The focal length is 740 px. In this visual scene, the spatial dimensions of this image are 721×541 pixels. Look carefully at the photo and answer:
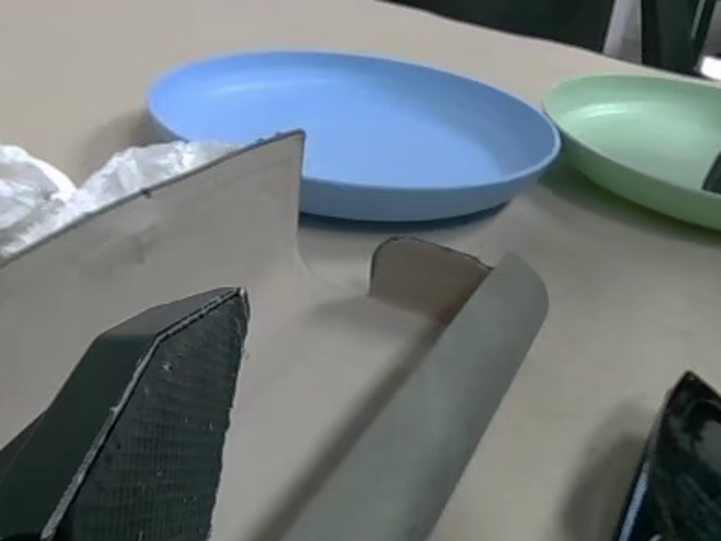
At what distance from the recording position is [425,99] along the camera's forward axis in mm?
415

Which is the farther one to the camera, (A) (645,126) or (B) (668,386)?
(A) (645,126)

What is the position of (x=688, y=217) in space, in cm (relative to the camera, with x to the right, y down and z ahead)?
(15.0, -2.4, 31.7)

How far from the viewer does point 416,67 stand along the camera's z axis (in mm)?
424

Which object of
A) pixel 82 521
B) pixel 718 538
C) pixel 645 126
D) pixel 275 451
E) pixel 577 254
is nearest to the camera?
pixel 82 521

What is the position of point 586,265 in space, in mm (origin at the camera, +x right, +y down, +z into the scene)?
(91, -2, 284)

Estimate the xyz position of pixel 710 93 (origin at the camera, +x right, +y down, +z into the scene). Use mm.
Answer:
(236, -120, 465)

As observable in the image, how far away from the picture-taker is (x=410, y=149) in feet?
1.196

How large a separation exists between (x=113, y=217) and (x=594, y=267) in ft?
0.608

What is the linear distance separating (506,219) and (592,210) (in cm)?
4.6

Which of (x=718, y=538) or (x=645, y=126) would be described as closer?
(x=718, y=538)

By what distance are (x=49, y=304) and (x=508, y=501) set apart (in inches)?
4.54

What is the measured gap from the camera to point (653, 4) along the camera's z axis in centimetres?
107.5

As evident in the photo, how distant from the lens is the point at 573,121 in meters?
0.430

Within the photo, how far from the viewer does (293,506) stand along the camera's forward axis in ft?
0.560

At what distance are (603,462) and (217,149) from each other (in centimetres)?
15.4

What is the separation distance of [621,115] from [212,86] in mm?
260

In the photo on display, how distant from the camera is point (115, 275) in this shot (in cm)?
18.1

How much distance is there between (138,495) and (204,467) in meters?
0.018

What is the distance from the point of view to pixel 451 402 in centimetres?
17.5

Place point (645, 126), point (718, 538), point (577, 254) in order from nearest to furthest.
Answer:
point (718, 538) < point (577, 254) < point (645, 126)

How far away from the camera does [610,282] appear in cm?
27.3

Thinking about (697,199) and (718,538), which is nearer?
(718,538)
